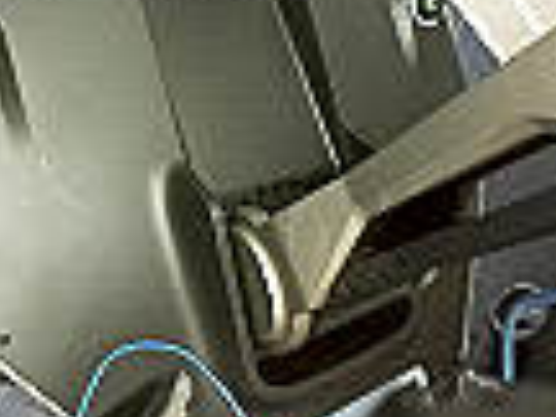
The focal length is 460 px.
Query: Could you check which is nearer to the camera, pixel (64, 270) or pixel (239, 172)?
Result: pixel (64, 270)
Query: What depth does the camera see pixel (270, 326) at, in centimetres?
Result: 36.7
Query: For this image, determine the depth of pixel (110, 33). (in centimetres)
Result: 40.5
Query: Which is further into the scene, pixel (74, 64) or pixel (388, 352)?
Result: pixel (388, 352)
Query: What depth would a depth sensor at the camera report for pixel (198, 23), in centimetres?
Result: 49.3
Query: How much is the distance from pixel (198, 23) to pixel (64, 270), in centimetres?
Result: 29.7
